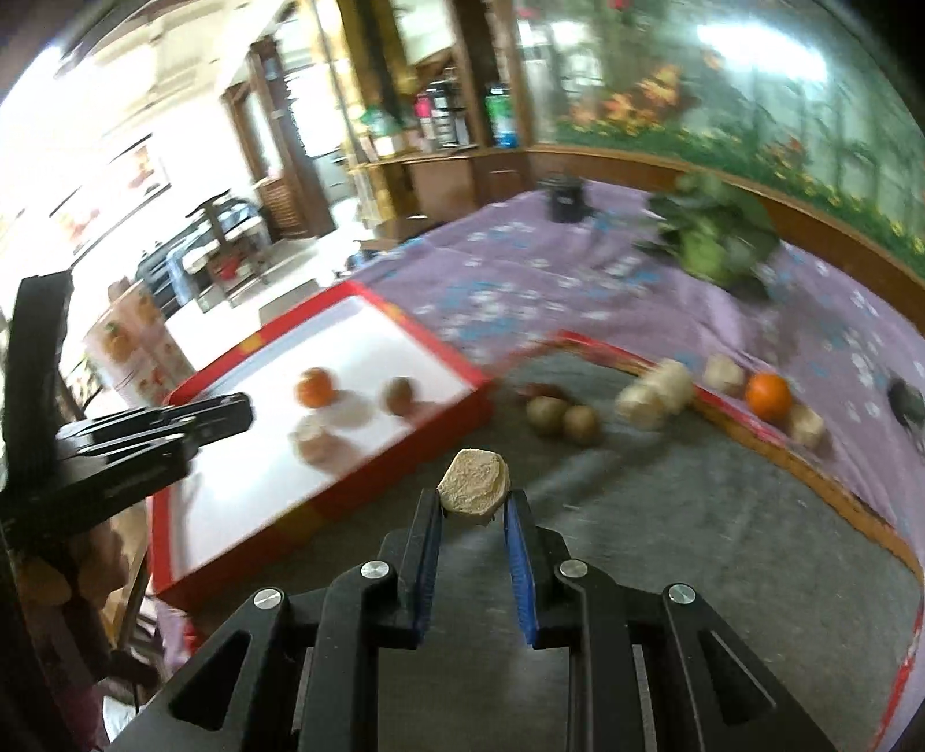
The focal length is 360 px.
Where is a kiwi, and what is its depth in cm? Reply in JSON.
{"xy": [544, 410], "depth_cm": 20.1}
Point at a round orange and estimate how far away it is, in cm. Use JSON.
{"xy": [316, 384], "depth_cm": 24.3}
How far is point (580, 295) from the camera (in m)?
0.309
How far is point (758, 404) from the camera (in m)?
0.178
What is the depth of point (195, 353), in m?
2.121
